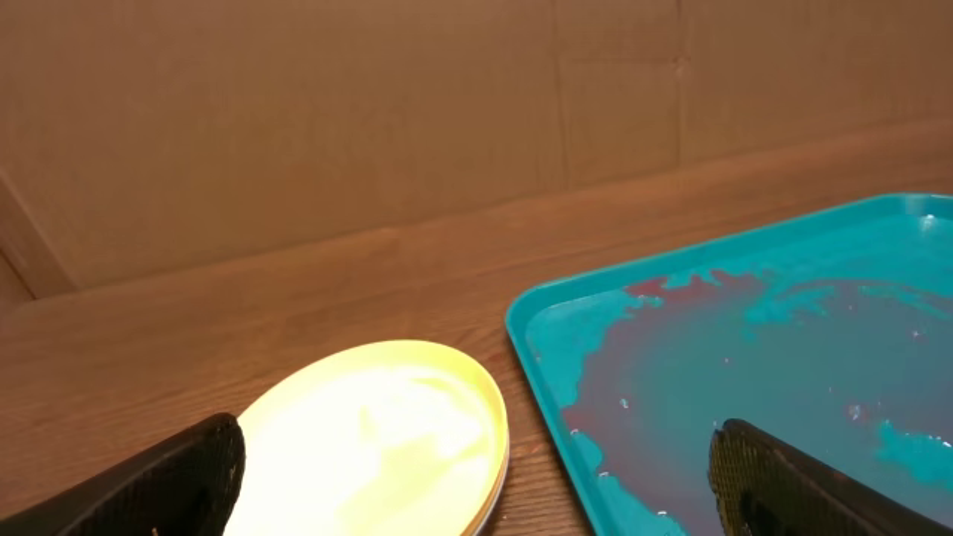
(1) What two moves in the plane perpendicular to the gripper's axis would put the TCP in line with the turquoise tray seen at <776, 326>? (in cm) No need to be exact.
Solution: right: 21 centimeters, down: 11 centimeters
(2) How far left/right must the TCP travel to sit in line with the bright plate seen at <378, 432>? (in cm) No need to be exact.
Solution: left: 6 centimeters
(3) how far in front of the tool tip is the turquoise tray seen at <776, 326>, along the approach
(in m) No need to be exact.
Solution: 0.22 meters
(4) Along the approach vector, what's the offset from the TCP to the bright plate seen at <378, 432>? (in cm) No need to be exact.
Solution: 17 centimeters
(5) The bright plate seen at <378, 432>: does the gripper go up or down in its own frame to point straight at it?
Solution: down
